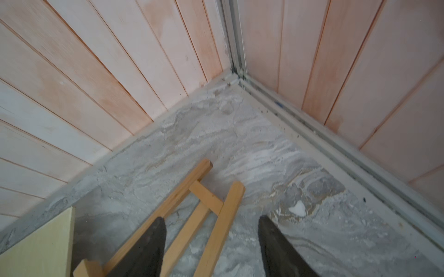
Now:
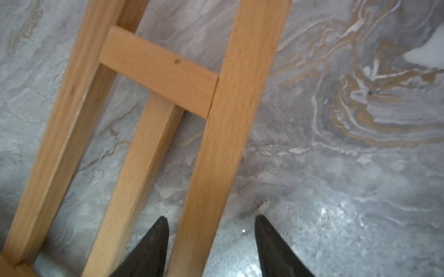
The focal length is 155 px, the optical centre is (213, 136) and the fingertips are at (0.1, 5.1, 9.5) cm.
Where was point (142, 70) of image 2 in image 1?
[201, 195]
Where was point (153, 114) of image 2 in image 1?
[199, 210]
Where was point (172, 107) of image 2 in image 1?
[207, 209]
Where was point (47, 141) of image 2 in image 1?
[156, 212]
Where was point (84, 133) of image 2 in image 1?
[171, 211]
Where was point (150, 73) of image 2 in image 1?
[203, 196]
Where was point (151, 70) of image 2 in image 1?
[204, 196]
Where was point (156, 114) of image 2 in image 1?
[200, 210]
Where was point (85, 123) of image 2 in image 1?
[172, 208]
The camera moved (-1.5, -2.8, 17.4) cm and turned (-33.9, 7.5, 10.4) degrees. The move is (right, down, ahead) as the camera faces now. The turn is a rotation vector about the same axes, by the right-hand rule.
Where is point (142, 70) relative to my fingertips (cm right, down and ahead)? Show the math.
In image 1: (201, 195)
Lens distortion: small, but non-square pixels can throw off triangulation
Depth ≈ 7.8 cm
Right of the camera ≈ -3.6 cm
Down from the camera ≈ -3.1 cm
From the fingertips = (right, down, depth) - fingertips = (-3.6, -3.1, 7.8) - (0.1, 5.1, 9.5) = (-3.7, -8.2, -1.7) cm
If I closed now, would that point be between the fingertips? no
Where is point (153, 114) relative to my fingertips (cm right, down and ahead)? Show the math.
In image 1: (199, 210)
Lens distortion: small, but non-square pixels can throw off triangulation
Depth ≈ 9.2 cm
Right of the camera = (x - centre x) × depth / focal length = (153 - 213) × 9.2 / 155 = -3.6 cm
Down from the camera = (y - centre y) × depth / focal length = (114 - 136) × 9.2 / 155 = -1.3 cm
From the fingertips = (right, down, depth) - fingertips = (-3.6, -1.3, 9.2) - (0.1, 5.1, 9.5) = (-3.7, -6.4, -0.3) cm
If I closed now, would that point be between the fingertips? no
